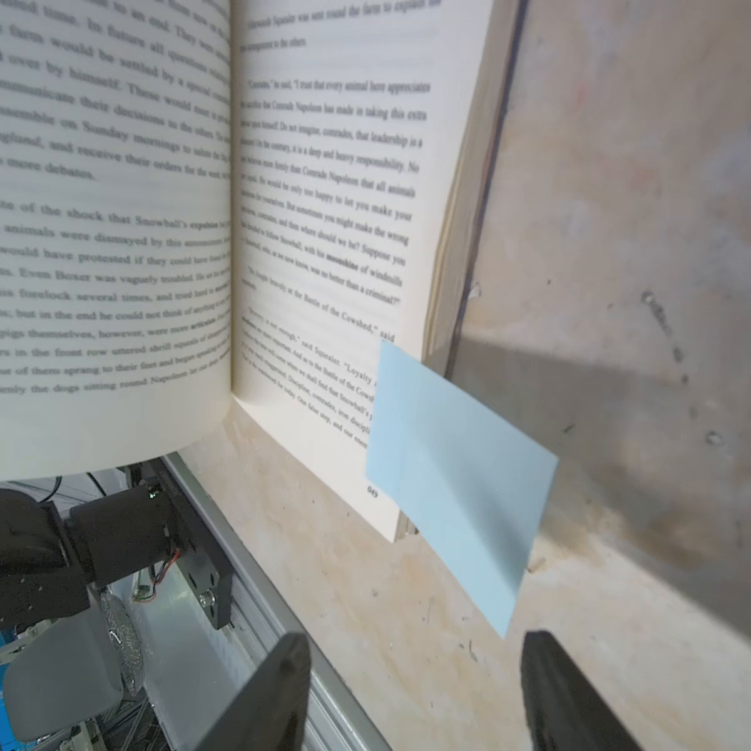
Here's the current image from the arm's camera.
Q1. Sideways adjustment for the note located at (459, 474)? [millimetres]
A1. Something like 11 mm right.

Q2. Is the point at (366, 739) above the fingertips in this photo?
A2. No.

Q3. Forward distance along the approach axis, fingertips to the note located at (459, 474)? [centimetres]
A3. That'd be 3.2 cm.

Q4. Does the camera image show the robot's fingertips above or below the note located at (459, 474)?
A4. In the camera image, the robot's fingertips are below the note located at (459, 474).

